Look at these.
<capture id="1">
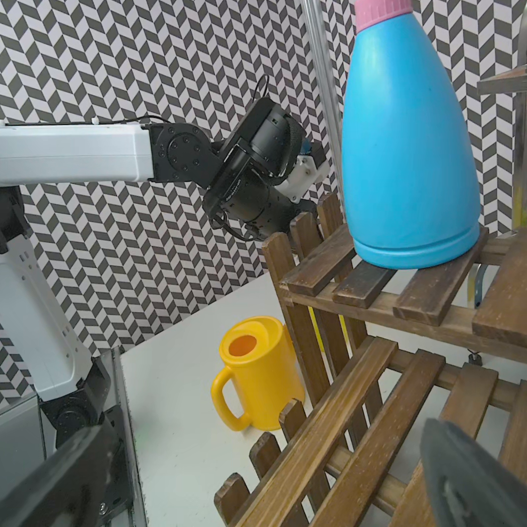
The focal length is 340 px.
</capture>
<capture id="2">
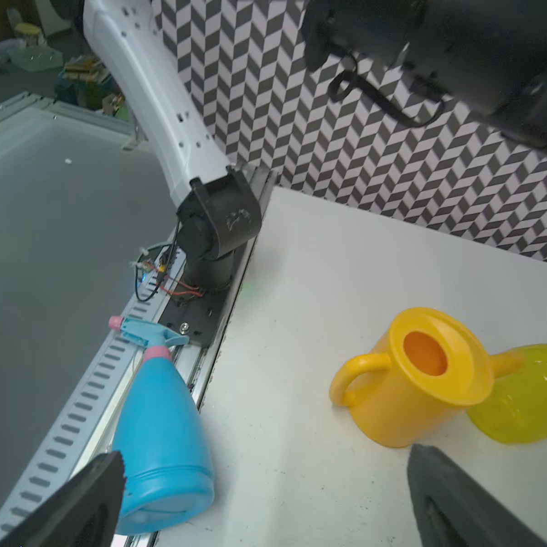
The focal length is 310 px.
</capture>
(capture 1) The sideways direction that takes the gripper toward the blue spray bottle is right.
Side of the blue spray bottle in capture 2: left.
